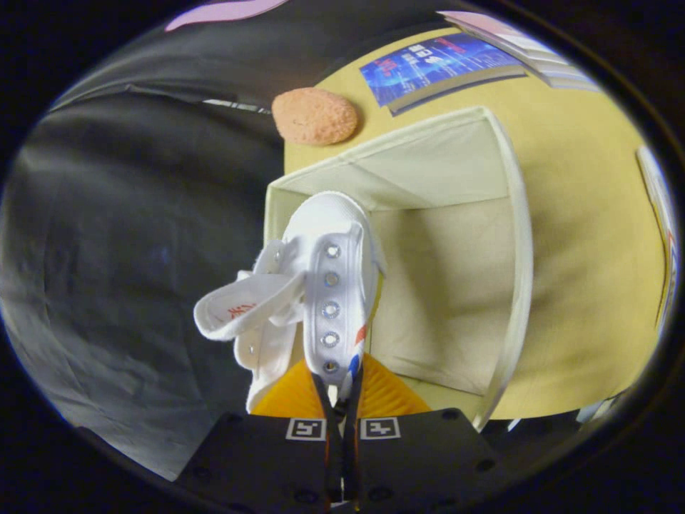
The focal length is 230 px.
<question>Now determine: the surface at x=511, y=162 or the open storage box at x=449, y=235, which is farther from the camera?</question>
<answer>the open storage box at x=449, y=235</answer>
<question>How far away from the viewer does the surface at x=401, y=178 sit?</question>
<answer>approximately 18.2 cm</answer>
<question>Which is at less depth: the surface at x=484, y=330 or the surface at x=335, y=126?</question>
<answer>the surface at x=484, y=330</answer>
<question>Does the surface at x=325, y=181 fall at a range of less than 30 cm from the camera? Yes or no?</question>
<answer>yes</answer>
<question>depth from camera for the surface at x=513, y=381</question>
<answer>approximately 18.9 cm</answer>
